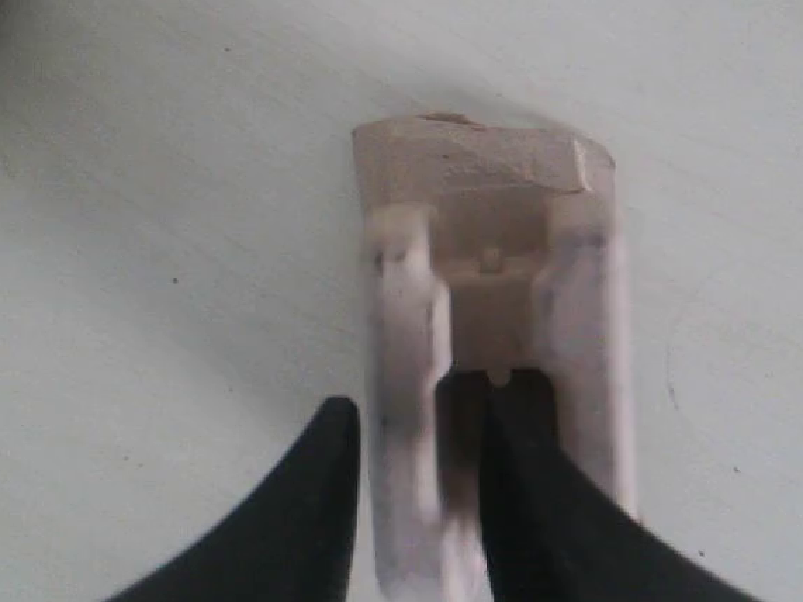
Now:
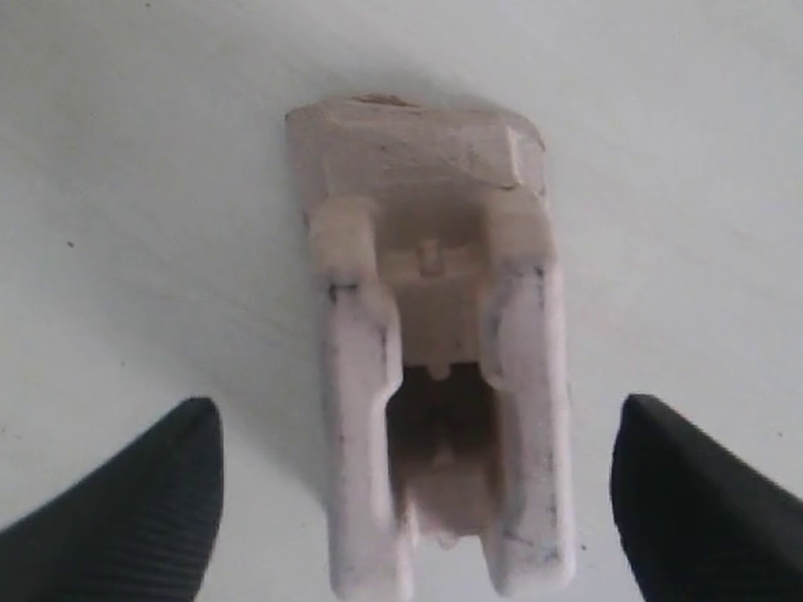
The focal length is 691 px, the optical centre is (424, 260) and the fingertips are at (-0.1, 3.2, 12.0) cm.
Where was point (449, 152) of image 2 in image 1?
[512, 159]
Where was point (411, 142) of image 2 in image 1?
[473, 151]
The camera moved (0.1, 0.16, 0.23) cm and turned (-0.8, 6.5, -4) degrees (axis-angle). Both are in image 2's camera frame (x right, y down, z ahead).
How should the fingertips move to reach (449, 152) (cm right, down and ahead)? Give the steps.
In image 1: (512, 159)
Lens distortion: small
Corrected for the turn = (512, 159) rotated by (0.8, -6.5, 4) degrees = (440, 154)
Disparity in x = 440 − 449 = -9 px, too small to triangulate
Depth by eye ≈ 16.1 cm
Right of the camera = (x − centre x) × depth ÷ focal length = (449 − 424) × 16.1 ÷ 691 = 0.6 cm
Down from the camera = (y − centre y) × depth ÷ focal length = (152 − 260) × 16.1 ÷ 691 = -2.5 cm
Offset = (right, down, depth) − fingertips = (0.6, -2.5, 16.1) − (-0.1, 3.2, 12.0) = (0.7, -5.7, 4.1) cm
Is that point where the fingertips would close? no
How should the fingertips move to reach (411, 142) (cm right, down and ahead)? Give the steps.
In image 1: (473, 151)
Lens distortion: small
Corrected for the turn = (473, 151) rotated by (0.8, -6.5, 4) degrees = (402, 142)
Disparity in x = 402 − 411 = -9 px, too small to triangulate
Depth by eye ≈ 16.2 cm
Right of the camera = (x − centre x) × depth ÷ focal length = (411 − 424) × 16.2 ÷ 691 = -0.3 cm
Down from the camera = (y − centre y) × depth ÷ focal length = (142 − 260) × 16.2 ÷ 691 = -2.8 cm
Offset = (right, down, depth) − fingertips = (-0.3, -2.8, 16.2) − (-0.1, 3.2, 12.0) = (-0.2, -6.0, 4.2) cm
Is that point where the fingertips would close? no
